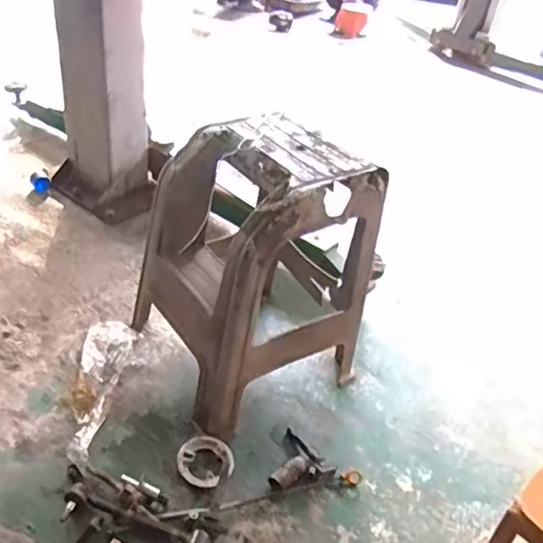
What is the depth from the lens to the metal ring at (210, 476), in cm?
125.4
